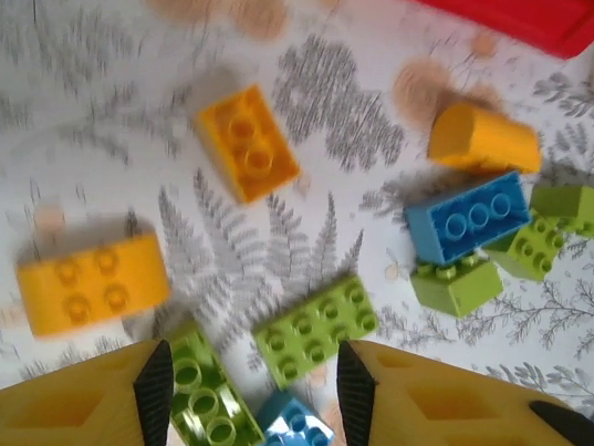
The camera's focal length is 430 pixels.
From the camera's view, is it untrue that the long blue brick at <467, 216> is not to the left of the rounded orange block at <92, 283>?
a: yes
b: no
b
For a grab at the centre of this view, which way should the robot correct to get the long blue brick at <467, 216>, right or left?
a: right
b: left
a
If you cropped rows off the bottom of the photo one at a time, which of the long blue brick at <467, 216> or the rounded orange block at <92, 283> would disappear first?
a: the long blue brick
b: the rounded orange block
b
Suppose the image is rotated so its left edge becomes the top edge. Would the rounded orange block at <92, 283> be below or above the orange brick at <246, 158>?
a: above
b: below
a
